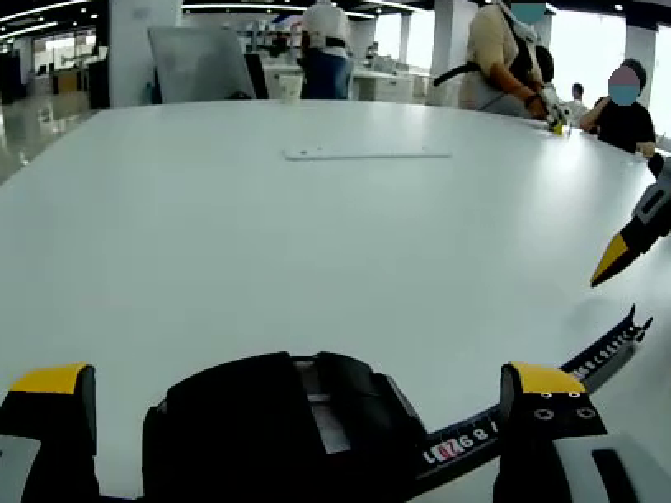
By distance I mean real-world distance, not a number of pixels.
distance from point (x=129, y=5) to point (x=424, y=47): 4.8 m.
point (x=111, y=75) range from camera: 3.1 m.
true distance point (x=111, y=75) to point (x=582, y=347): 4.5 m.
